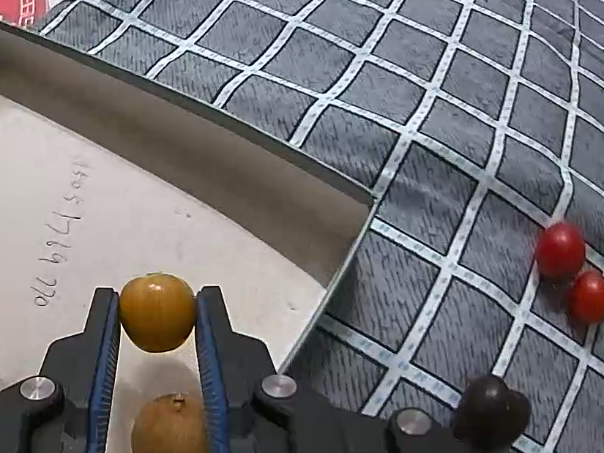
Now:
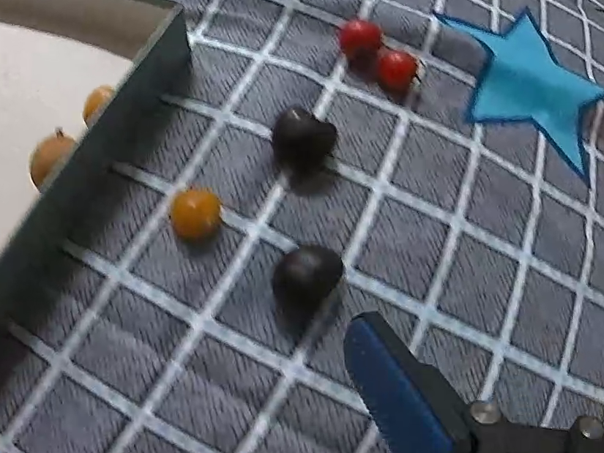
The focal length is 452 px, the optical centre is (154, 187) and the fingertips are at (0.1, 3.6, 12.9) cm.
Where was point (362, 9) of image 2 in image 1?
[562, 198]
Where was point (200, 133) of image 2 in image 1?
[368, 389]
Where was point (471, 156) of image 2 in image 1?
out of view
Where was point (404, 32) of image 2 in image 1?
[598, 235]
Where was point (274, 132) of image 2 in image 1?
[459, 399]
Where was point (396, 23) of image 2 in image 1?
[592, 220]
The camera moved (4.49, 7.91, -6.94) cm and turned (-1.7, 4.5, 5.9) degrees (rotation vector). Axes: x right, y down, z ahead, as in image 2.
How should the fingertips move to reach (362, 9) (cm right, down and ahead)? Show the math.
Same point in image 1: (562, 198)
Lens distortion: too large to triangulate
Estimated depth ≈ 21.3 cm
Right of the camera ≈ 11.3 cm
Down from the camera ≈ -9.7 cm
Offset = (right, down, depth) − fingertips = (11.3, -9.7, 21.3) − (0.1, 3.6, 12.9) = (11.2, -13.3, 8.4) cm
Between the fingers? no
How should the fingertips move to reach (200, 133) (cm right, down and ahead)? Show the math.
Same point in image 1: (368, 389)
Lens distortion: too large to triangulate
Estimated depth ≈ 20.0 cm
Right of the camera = (x − centre x) × depth / focal length = (200 − 154) × 20.0 / 452 = 2.0 cm
Down from the camera = (y − centre y) × depth / focal length = (133 − 187) × 20.0 / 452 = -2.4 cm
Offset = (right, down, depth) − fingertips = (2.0, -2.4, 20.0) − (0.1, 3.6, 12.9) = (1.9, -6.0, 7.1) cm
Between the fingers? no
